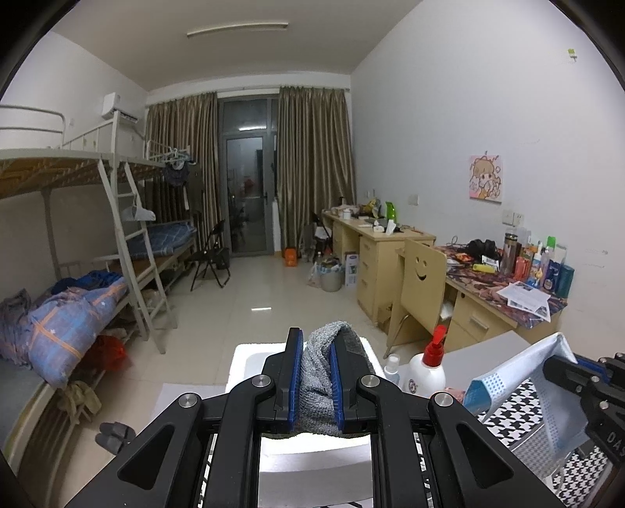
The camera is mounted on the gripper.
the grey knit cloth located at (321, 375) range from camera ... 3.7in
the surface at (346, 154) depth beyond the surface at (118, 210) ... 88.1in
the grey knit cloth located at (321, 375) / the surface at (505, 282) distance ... 46.2in
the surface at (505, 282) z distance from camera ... 33.9in
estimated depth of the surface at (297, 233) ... 144.0in
